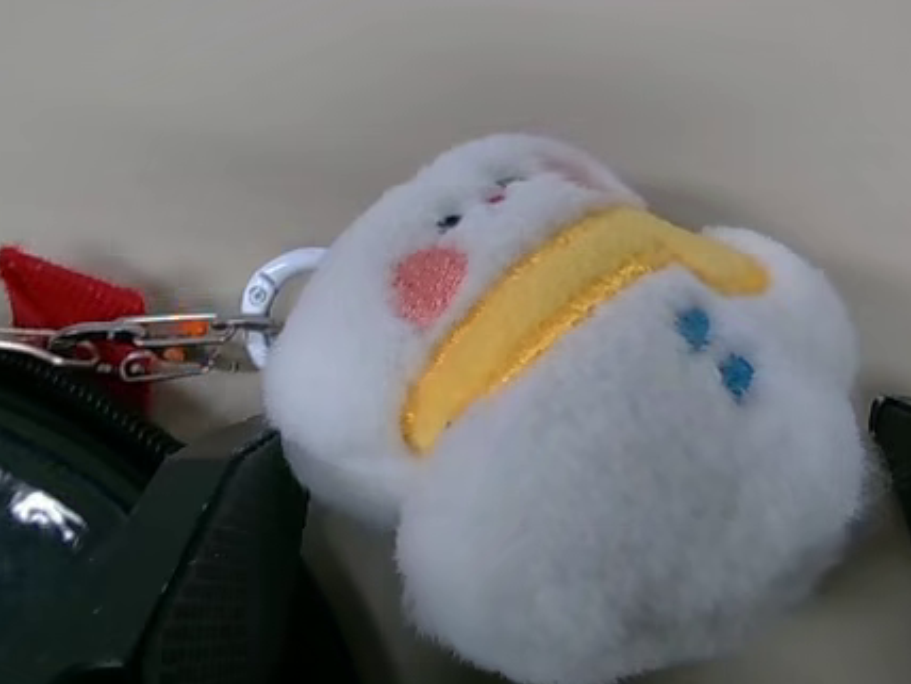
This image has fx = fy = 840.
Jaw opening for the small white plush charm, in centimetres?
5.6

I need the actual distance from the metal clasp to the small white plush charm, not the on-screen one. Measure in centimetres.
7.0

When you look at this photo, can you tell me which of the two, the small white plush charm or the metal clasp, is positioned farther away from the camera that took it?
metal clasp

